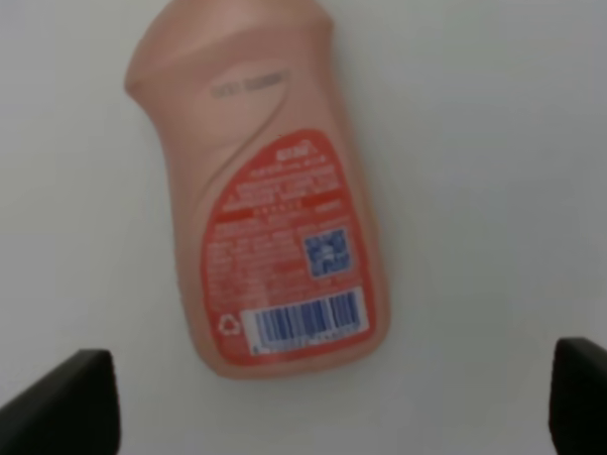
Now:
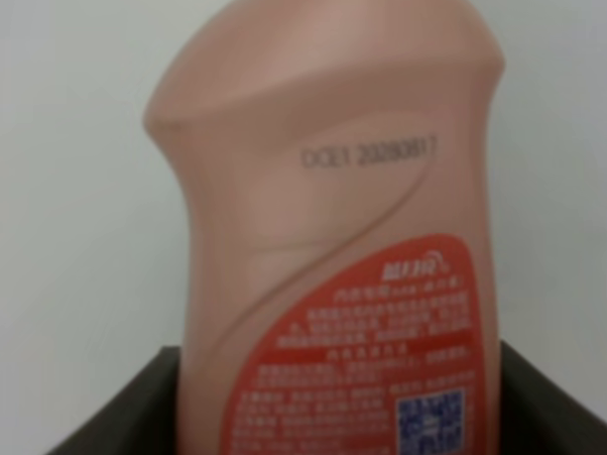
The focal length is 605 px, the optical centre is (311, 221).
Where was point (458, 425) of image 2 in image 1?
moved
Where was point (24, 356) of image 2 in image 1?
[87, 205]
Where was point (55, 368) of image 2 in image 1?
[114, 217]
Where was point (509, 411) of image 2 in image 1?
on the gripper
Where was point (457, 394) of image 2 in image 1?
moved
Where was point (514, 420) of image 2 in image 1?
on the gripper
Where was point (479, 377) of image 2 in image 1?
on the gripper
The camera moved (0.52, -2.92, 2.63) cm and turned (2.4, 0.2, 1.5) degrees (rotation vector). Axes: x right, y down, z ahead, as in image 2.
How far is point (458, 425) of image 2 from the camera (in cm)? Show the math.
Same point in image 1: it moved, so can't triangulate
Depth ≈ 8.7 cm
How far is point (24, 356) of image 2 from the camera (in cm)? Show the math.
Same point in image 1: (87, 205)
Lens distortion: small
Without the rotation = (87, 205) rotated by (-2.4, -0.2, -1.5) degrees = (85, 236)
Shift in y = 236 - 356 = -120 px
Pixels from centre = 236 - 221 = 15 px
Depth = (focal length * move down - pixels from centre * move ahead) / shift = (605 * (-2.92) - 15 * 2.63) / (-120) = (-1766.6 - 39.45) / (-120) = -1806.05 / (-120) = 15.1 cm
